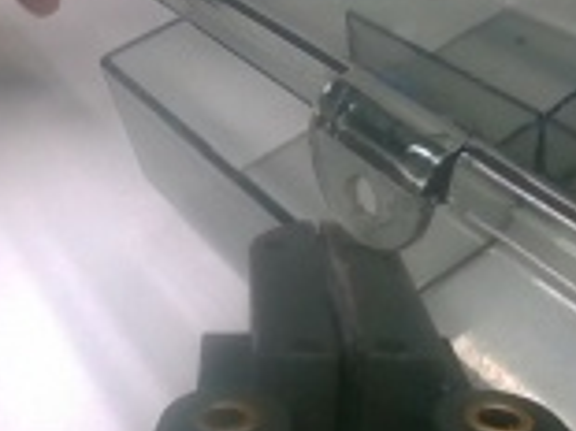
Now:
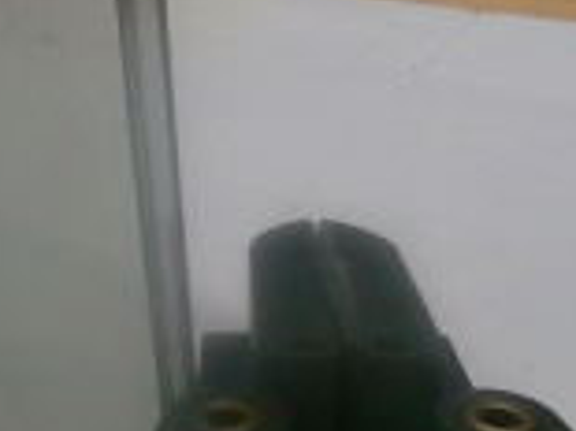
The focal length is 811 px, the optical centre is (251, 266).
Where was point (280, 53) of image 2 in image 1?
out of view
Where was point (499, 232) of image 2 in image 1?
out of view
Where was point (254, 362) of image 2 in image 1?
on the gripper
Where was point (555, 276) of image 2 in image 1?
out of view
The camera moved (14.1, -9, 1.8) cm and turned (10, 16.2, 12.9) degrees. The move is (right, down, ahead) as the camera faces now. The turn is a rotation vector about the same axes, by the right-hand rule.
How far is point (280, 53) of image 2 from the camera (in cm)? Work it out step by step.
In image 1: out of view, so can't triangulate
Estimated depth ~ 35.5 cm
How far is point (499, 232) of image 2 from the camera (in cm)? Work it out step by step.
In image 1: out of view, so can't triangulate
Estimated depth ~ 24.3 cm
